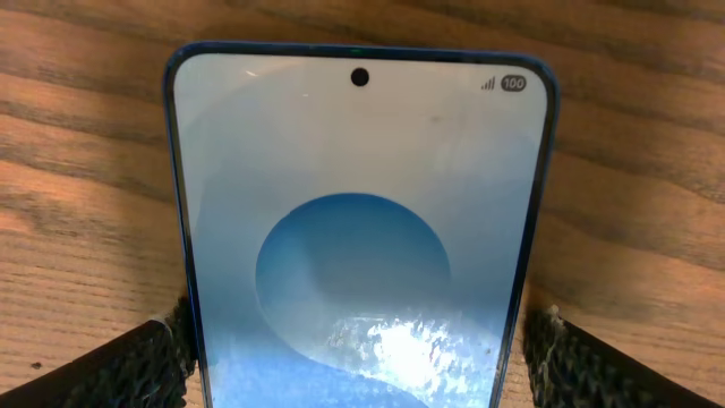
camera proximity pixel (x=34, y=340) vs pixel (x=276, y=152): pixel (x=276, y=152)
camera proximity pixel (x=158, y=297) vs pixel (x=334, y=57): pixel (x=334, y=57)
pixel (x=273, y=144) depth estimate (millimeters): 75
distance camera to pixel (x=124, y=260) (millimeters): 90
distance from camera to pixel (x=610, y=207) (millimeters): 86
